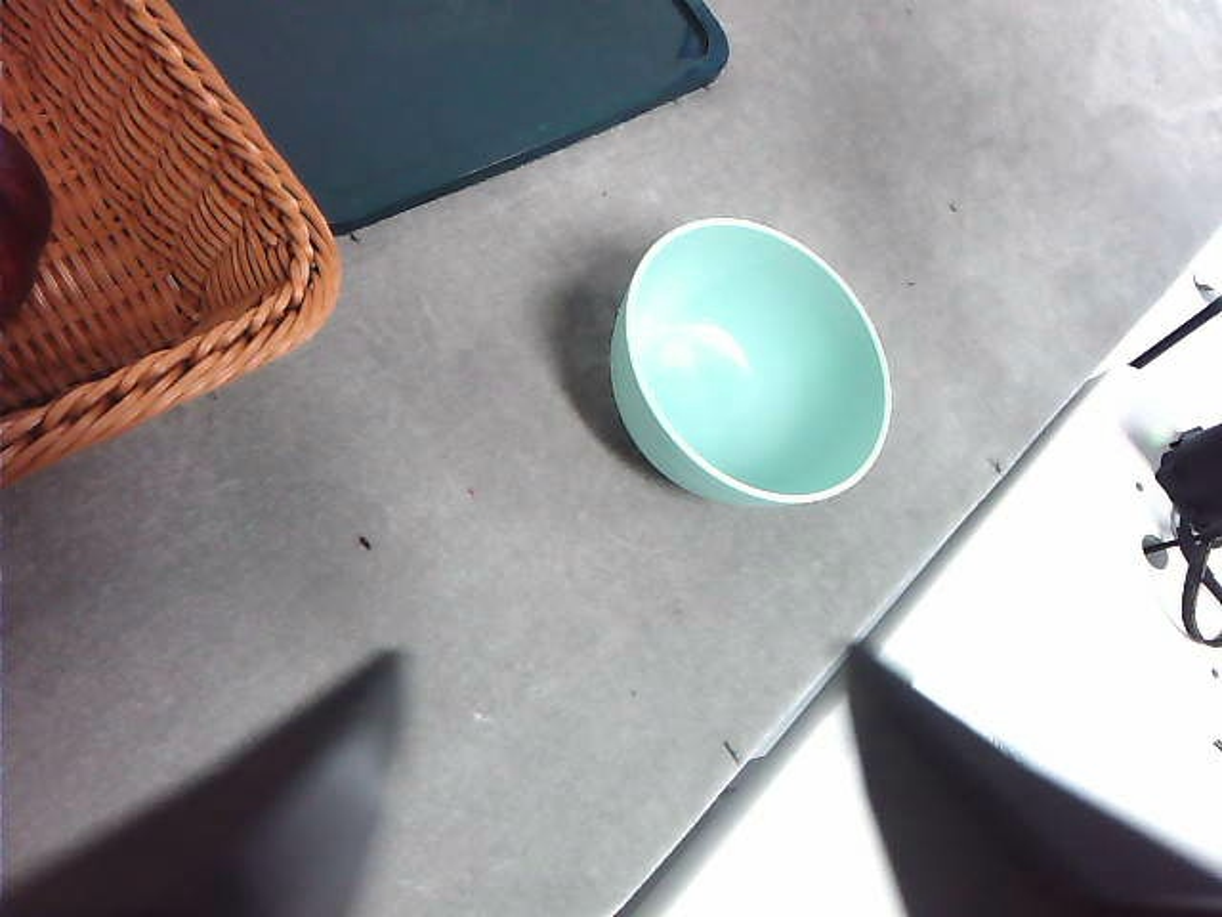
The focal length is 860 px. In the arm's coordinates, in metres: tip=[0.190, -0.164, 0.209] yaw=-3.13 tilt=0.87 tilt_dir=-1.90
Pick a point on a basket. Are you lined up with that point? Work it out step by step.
Basket: pixel (174, 268)
Spot straight below the gripper: (414, 787)
Offset right in the image ≈ -0.100 m
Offset up in the image ≈ 0.160 m
Image right, in the arm's axes = (cos(yaw), sin(yaw)) = (cos(-3.13), sin(-3.13)) = (-1.000, -0.012)
Image up, in the arm's axes = (-sin(yaw), cos(yaw)) = (0.012, -1.000)
Move = offset right · image right + offset up · image up = -0.100 · (-1.000, -0.012) + 0.160 · (0.012, -1.000) = (0.102, -0.159) m
Target = tip + move = (0.190, -0.164) + (0.102, -0.159) = (0.292, -0.323) m
Length of the move = √(0.102² + (-0.159)²) = 0.189 m
Lined up (within 0.02 m)? 0.189 ≥ 0.02, so no
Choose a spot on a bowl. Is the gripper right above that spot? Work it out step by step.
Bowl: pixel (755, 365)
Spot straight below the gripper: (414, 787)
Offset right in the image ≈ 0.135 m
Offset up in the image ≈ 0.184 m
Image right, in the arm's axes = (cos(yaw), sin(yaw)) = (cos(-3.13), sin(-3.13)) = (-1.000, -0.012)
Image up, in the arm's axes = (-sin(yaw), cos(yaw)) = (0.012, -1.000)
Move = offset right · image right + offset up · image up = 0.135 · (-1.000, -0.012) + 0.184 · (0.012, -1.000) = (-0.133, -0.186) m
Target = tip + move = (0.190, -0.164) + (-0.133, -0.186) = (0.057, -0.350) m
Length of the move = √((-0.133)² + (-0.186)²) = 0.229 m
Lined up (within 0.02 m)? 0.229 ≥ 0.02, so no
